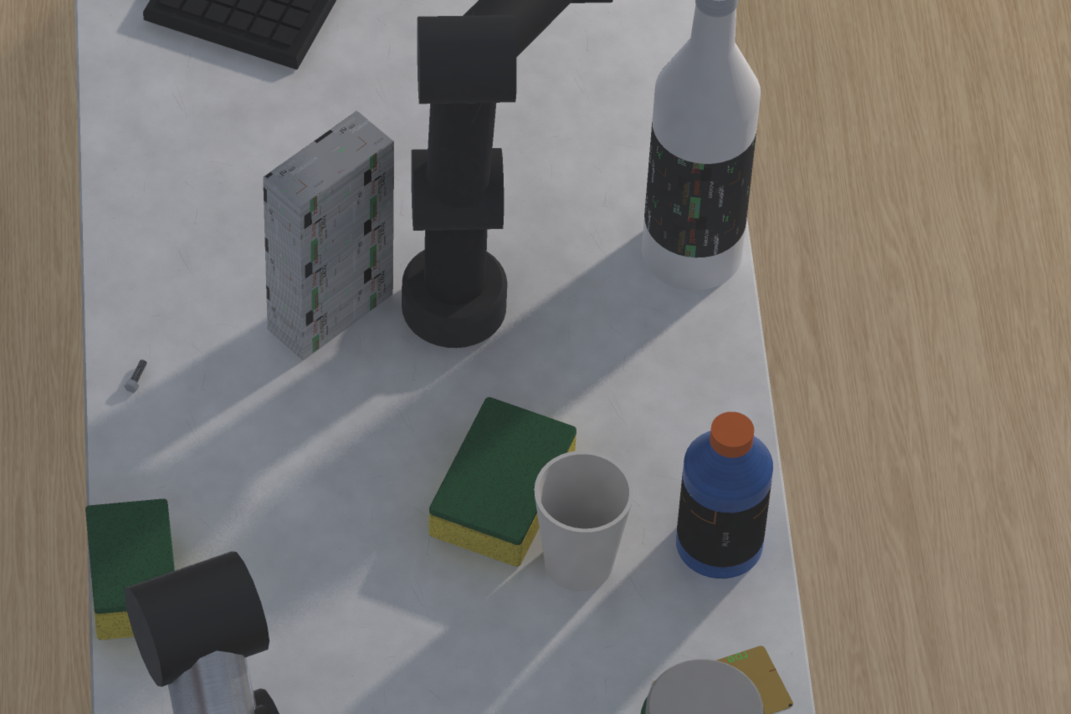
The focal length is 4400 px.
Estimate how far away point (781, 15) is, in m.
4.635
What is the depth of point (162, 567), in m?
3.069
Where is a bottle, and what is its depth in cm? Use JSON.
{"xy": [701, 155], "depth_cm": 315.1}
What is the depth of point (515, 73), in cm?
290.6
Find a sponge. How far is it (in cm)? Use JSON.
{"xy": [125, 557], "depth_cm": 307.3}
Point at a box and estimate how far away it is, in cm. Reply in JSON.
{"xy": [329, 234], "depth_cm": 313.8}
